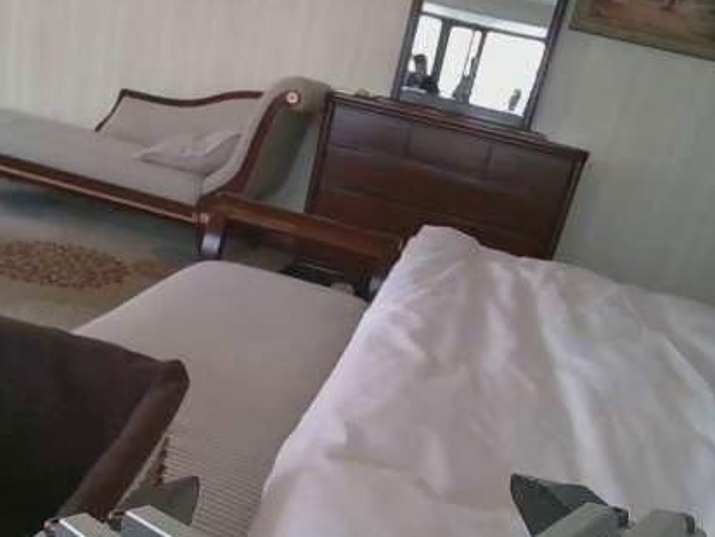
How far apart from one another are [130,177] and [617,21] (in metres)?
2.323

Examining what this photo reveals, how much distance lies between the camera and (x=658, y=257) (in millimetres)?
3493

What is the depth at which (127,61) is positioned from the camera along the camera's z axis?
11.919 ft

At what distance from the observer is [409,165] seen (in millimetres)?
3101

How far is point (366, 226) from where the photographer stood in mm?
3184

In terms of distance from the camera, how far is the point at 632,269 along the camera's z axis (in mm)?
3524

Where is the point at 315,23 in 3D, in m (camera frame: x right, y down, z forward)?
(-0.211, -1.200, 3.482)

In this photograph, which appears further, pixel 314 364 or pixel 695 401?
pixel 314 364

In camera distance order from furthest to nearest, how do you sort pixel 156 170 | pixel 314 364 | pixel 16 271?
pixel 156 170
pixel 16 271
pixel 314 364

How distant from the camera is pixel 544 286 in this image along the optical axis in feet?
4.455

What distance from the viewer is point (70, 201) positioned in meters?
3.569

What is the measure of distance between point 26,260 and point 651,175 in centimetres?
285.9

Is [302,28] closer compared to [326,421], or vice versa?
[326,421]

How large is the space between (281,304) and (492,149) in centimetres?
184.9

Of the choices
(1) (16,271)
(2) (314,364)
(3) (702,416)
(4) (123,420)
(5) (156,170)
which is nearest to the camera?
(4) (123,420)

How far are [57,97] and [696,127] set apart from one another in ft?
10.657

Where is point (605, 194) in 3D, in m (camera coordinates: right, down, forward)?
(1.211, -0.354, 3.473)

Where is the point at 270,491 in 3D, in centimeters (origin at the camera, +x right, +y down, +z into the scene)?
(-6.5, 16.6, 49.4)

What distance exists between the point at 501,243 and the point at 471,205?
21.6 centimetres

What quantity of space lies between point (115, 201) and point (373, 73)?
140.7 cm

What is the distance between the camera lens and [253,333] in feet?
4.121

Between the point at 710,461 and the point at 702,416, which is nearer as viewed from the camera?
the point at 710,461

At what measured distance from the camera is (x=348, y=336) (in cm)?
136.7
